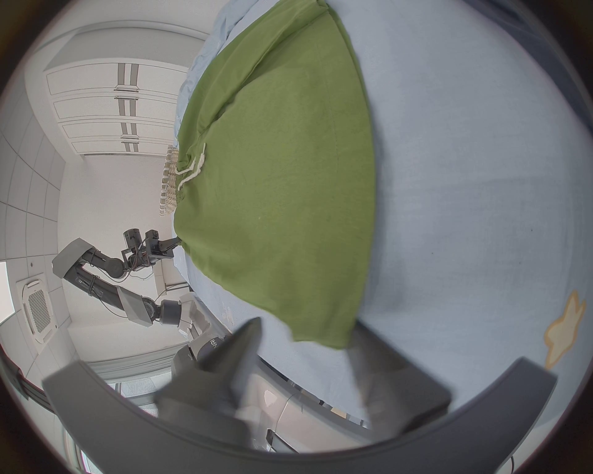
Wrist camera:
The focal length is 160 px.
Input: What's nearer the camera in this picture, the spot at pixel (180,108) or the spot at pixel (399,281)?
Output: The spot at pixel (399,281).
Input: Is it the case that the spot at pixel (321,215) lies farther from the camera than the spot at pixel (230,235)? True or false?
Output: False.
Input: Need to know how much deeper the spot at pixel (199,342) is than the spot at pixel (399,208).
Output: 6.8 in.
Input: Could you work out the distance between the spot at pixel (399,208) and the spot at pixel (321,215)?
Output: 1.7 in.
Input: Guess how far the spot at pixel (334,247) is from the lens.
Output: 3.5 in.
